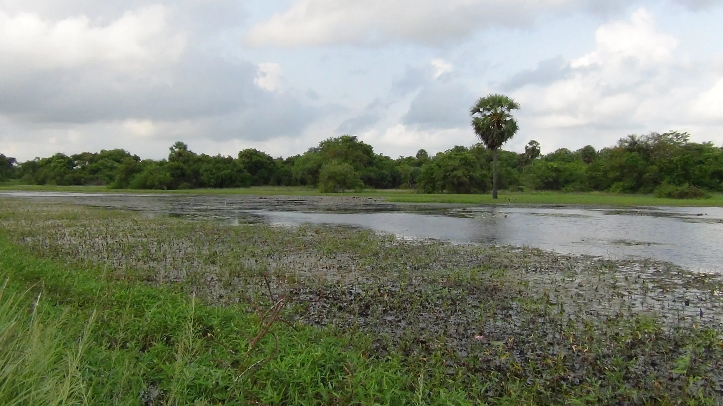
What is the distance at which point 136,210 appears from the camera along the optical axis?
2891 centimetres

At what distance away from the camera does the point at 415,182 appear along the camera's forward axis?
223ft

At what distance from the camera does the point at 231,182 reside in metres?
74.5

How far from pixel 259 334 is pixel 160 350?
1.40 metres

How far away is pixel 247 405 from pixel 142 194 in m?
59.8

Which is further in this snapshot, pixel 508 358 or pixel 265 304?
pixel 265 304

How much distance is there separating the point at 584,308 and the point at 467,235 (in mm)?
9906

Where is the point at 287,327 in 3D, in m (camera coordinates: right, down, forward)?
(-0.89, 1.49, 5.93)

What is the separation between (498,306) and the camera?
726 cm

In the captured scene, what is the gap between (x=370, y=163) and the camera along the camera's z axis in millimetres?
74760

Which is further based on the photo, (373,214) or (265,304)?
(373,214)

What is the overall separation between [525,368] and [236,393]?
2.83 m

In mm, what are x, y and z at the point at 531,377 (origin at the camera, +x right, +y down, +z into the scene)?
(1625, 1671, 4718)

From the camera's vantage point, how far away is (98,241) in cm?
1415

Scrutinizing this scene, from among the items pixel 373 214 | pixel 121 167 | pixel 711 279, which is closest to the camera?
pixel 711 279

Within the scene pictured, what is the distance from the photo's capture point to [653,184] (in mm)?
52979

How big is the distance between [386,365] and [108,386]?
94.5 inches

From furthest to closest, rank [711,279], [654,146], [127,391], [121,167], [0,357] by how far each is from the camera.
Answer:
[121,167], [654,146], [711,279], [127,391], [0,357]

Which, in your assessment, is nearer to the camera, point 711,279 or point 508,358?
point 508,358

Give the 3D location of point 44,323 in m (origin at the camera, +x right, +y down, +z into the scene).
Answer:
(-3.07, 1.17, 4.82)

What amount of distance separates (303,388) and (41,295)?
4.25 metres

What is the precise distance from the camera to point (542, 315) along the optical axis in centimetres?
674

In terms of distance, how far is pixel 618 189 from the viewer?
5463 centimetres
